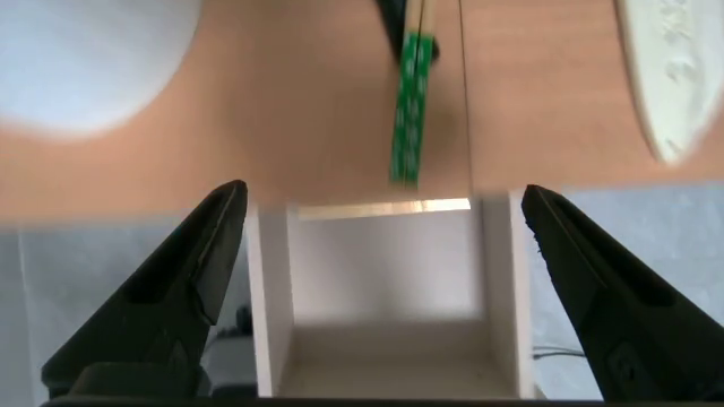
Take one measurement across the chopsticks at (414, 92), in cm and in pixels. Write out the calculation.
Real span ≈ 1.6 cm
Opposite edges: (398, 91), (426, 94)
Span in pixels = √((426 - 398)² + (94 - 91)²) = 28 px
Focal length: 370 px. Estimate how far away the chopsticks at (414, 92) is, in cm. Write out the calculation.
Distance from the camera = focal length × real span / span in pixels = 370 × 1.6 / 28 = 21.1 cm
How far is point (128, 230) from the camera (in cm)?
100.9
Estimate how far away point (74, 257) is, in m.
1.031
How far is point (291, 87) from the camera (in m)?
0.215
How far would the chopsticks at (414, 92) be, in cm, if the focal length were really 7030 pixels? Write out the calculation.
Distance from the camera = focal length × real span / span in pixels = 7030 × 1.6 / 28 = 401.7 cm
